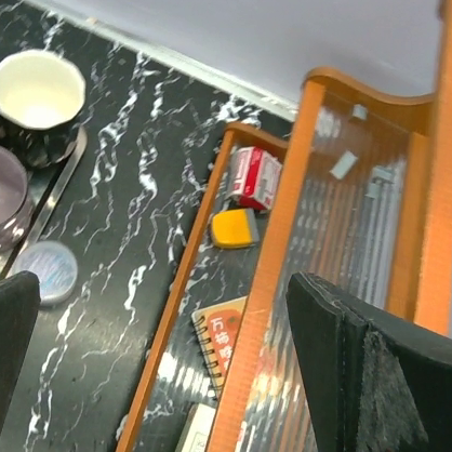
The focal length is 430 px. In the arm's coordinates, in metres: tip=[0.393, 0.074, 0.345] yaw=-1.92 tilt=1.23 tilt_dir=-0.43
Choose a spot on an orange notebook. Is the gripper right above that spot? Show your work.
Orange notebook: pixel (217, 323)
Spot straight below the gripper: (101, 349)
Offset right in the picture ≈ 0.124 m
Offset up in the picture ≈ 0.027 m
Picture right, in the arm's axes = (cos(yaw), sin(yaw)) = (cos(-1.92), sin(-1.92)) = (-0.342, -0.940)
Picture up, in the arm's axes = (-sin(yaw), cos(yaw)) = (0.940, -0.342)
Move = offset right × picture right + offset up × picture up = 0.124 × (-0.342, -0.940) + 0.027 × (0.940, -0.342) = (-0.017, -0.126) m
Goal = tip + move = (0.393, 0.074) + (-0.017, -0.126) = (0.376, -0.052) m
Length of the move = √((-0.017)² + (-0.126)²) = 0.127 m
Lined up (within 0.02 m)? 0.127 ≥ 0.02, so no
